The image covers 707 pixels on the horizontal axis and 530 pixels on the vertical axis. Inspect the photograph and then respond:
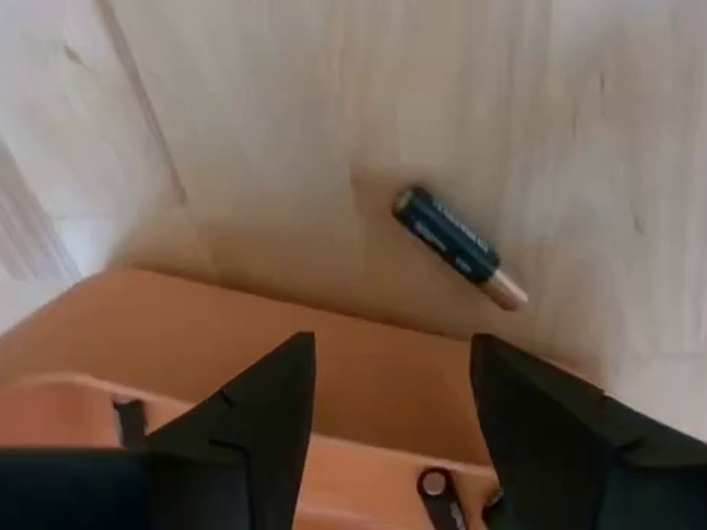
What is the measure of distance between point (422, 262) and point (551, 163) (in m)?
0.041

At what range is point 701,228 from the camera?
0.117 m

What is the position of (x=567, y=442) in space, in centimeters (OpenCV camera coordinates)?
(3.1, 2.6, 6.9)

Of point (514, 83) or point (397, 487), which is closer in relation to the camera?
point (514, 83)

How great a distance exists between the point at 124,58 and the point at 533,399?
0.377ft

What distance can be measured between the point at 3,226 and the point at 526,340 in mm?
165

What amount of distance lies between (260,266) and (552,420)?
0.094 m

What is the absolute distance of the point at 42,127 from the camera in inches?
4.96

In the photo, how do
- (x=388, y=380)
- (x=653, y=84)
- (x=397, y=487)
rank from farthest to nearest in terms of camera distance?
(x=397, y=487) → (x=388, y=380) → (x=653, y=84)

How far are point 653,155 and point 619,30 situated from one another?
0.030m

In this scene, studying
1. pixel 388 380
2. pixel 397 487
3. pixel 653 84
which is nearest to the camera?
pixel 653 84

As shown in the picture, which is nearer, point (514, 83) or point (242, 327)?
point (514, 83)

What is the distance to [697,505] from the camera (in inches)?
1.83

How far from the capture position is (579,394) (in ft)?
0.240

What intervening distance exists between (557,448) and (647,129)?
75 millimetres

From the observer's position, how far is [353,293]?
14.3 centimetres

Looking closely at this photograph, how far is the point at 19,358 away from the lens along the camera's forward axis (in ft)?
0.362

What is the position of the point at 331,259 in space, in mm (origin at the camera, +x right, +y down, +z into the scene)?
(-6, -2, 137)

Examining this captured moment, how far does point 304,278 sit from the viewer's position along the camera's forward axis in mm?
142

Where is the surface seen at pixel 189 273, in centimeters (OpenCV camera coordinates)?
(-5.1, 0.3, 14.8)

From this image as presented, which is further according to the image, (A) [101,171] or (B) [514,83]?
(A) [101,171]

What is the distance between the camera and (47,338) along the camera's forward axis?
0.116 m

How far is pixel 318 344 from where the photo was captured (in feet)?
0.424
